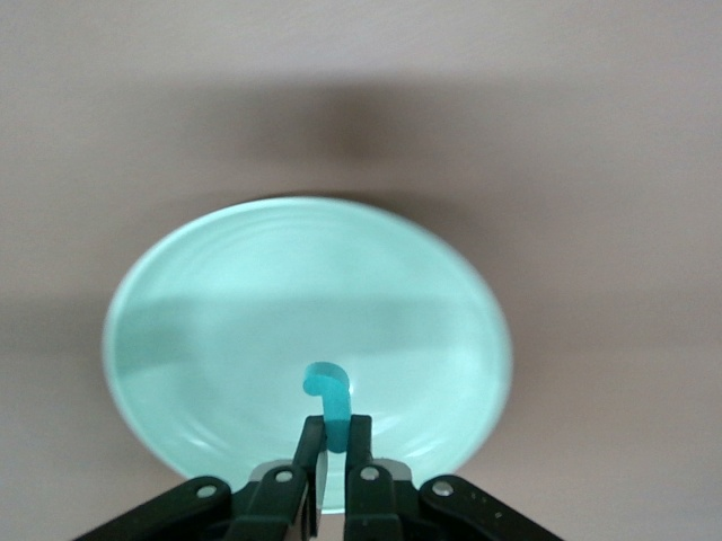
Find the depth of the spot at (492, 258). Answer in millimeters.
221 millimeters
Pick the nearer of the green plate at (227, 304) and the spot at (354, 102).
the spot at (354, 102)
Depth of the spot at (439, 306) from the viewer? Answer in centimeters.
21.6 centimeters
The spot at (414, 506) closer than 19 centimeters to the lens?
yes
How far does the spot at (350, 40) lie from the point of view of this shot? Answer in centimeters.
17.7 centimeters
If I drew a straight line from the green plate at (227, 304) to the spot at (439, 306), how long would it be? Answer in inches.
4.2 inches
